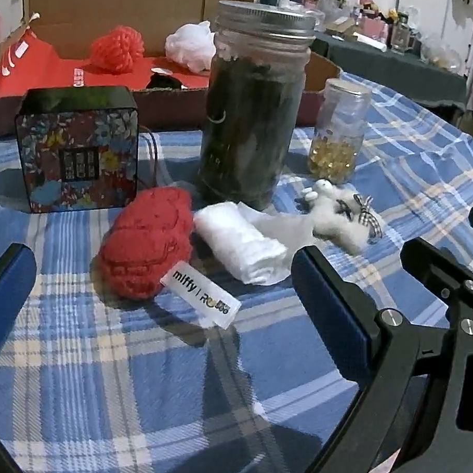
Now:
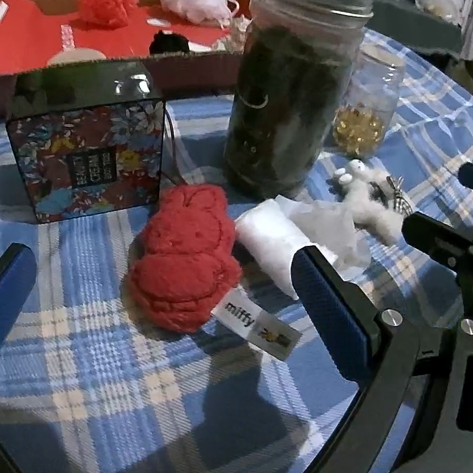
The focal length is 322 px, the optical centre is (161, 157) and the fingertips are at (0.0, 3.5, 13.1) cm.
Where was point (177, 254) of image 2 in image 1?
[136, 229]
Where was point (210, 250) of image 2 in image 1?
[166, 229]
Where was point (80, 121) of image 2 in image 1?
[71, 122]
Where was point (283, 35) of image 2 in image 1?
[238, 59]
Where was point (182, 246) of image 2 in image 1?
[141, 223]
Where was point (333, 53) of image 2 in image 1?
[281, 72]
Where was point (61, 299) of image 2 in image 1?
[39, 268]
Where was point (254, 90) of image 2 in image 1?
[217, 109]
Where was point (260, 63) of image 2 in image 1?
[220, 84]
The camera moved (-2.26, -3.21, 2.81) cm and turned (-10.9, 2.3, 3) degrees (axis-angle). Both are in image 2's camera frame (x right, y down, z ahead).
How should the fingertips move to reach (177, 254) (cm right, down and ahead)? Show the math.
Match in image 1: (136, 229)
Lens distortion: small
Without the rotation = (136, 229) rotated by (10.9, -2.3, -3) degrees = (126, 168)
Parallax in y = 168 - 254 = -86 px
Pixels from centre = 168 - 157 = 11 px
Depth = (focal length × move down - pixels from centre × move ahead) / parallax = (322 × (-3.21) - 11 × 2.81) / (-86) = (-1033.62 - 30.91) / (-86) = -1064.53 / (-86) = 12.4 cm
Right of the camera = (x - centre x) × depth / focal length = (177 - 161) × 12.4 / 322 = 0.6 cm
Down from the camera = (y - centre y) × depth / focal length = (254 - 157) × 12.4 / 322 = 3.7 cm
From the fingertips = (right, down, depth) - fingertips = (0.6, 3.7, 12.4) - (0.0, 3.5, 13.1) = (0.6, 0.2, -0.7) cm
Would closing now pinch that exact spot? yes
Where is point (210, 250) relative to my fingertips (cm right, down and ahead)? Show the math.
Match in image 1: (166, 229)
Lens distortion: small
Without the rotation = (166, 229) rotated by (10.9, -2.3, -3) degrees = (155, 167)
Parallax in y = 167 - 250 = -83 px
Pixels from centre = 167 - 157 = 10 px
Depth = (focal length × move down - pixels from centre × move ahead) / parallax = (322 × (-3.21) - 10 × 2.81) / (-83) = (-1033.62 - 28.1) / (-83) = -1061.72 / (-83) = 12.8 cm
Right of the camera ≈ 2.0 cm
Down from the camera ≈ 3.9 cm
From the fingertips = (right, down, depth) - fingertips = (2.0, 3.9, 12.8) - (0.0, 3.5, 13.1) = (2.0, 0.4, -0.3) cm
Would closing now pinch that exact spot? maybe
